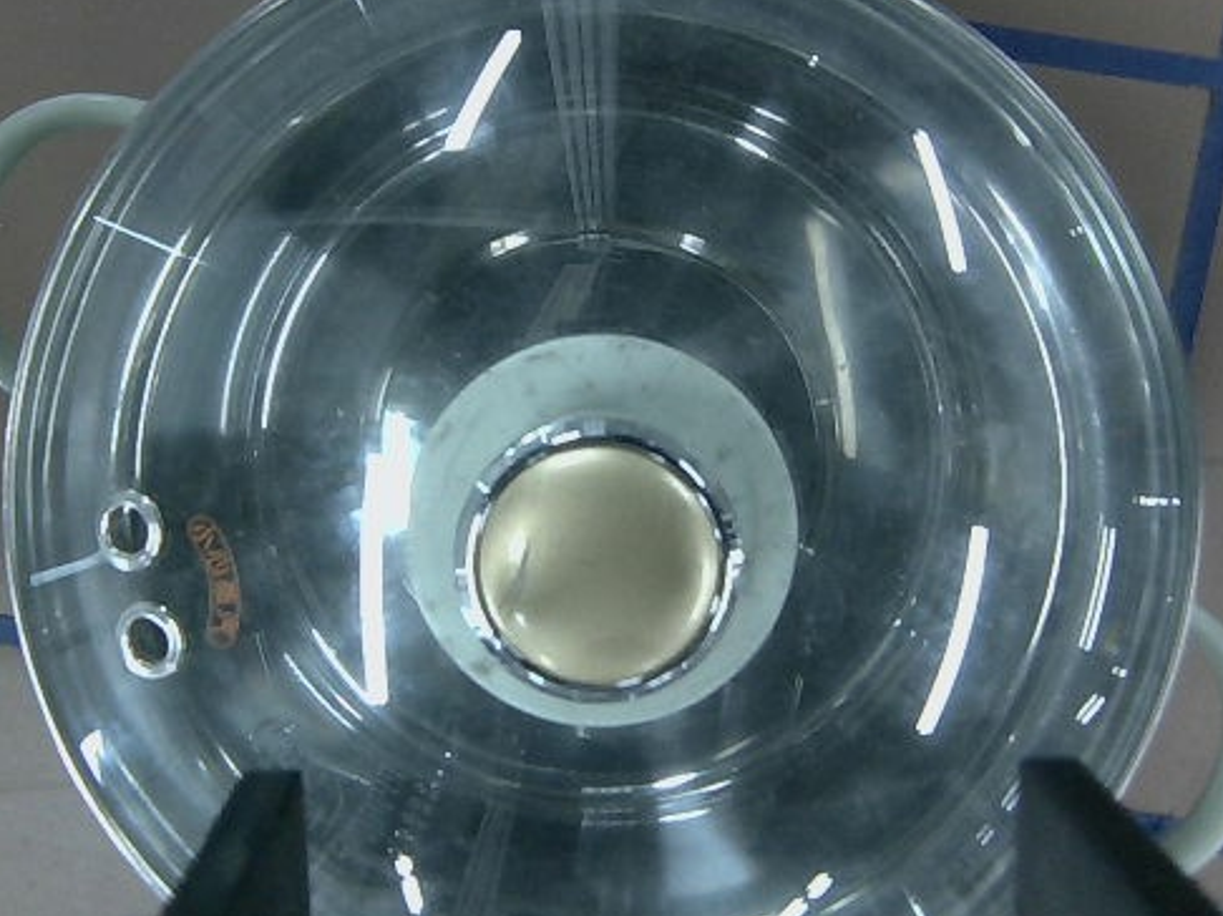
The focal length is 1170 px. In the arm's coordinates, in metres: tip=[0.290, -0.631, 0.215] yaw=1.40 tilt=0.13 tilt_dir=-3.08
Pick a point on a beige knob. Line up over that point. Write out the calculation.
Beige knob: pixel (600, 564)
Going straight down, the gripper lands at: (646, 734)
Gap right in the image ~ -0.006 m
Gap up in the image ~ 0.028 m
Image right, in the arm's axes = (cos(yaw), sin(yaw)) = (cos(1.40), sin(1.40)) = (0.170, 0.985)
Image up, in the arm's axes = (-sin(yaw), cos(yaw)) = (-0.985, 0.170)
Move = gap right * image right + gap up * image up = -0.006 * (0.170, 0.985) + 0.028 * (-0.985, 0.170) = (-0.029, -0.001) m
New position = tip + move = (0.290, -0.631) + (-0.029, -0.001) = (0.261, -0.632) m
Length of the move = sqrt((-0.029)**2 + (-0.001)**2) = 0.029 m
Lined up before moving (within 0.02 m)? 0.029 >= 0.02, so no
